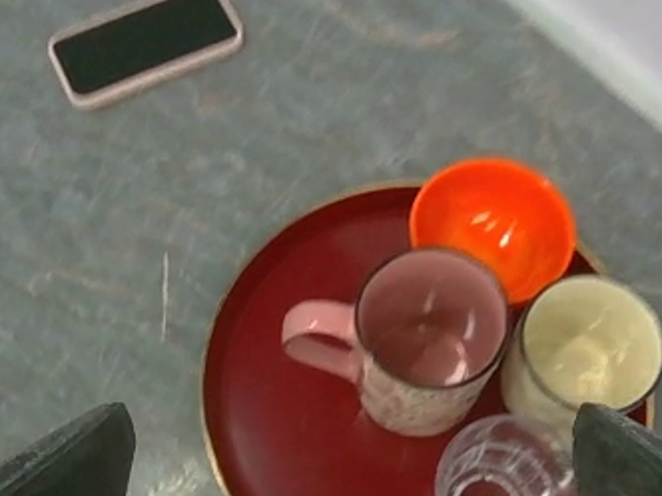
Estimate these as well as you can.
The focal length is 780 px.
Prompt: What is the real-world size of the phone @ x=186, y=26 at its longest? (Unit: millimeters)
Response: 157 millimeters

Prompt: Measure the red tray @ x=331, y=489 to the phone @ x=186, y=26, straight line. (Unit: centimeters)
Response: 40.7 centimeters

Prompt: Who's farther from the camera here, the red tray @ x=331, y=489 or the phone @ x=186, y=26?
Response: the phone

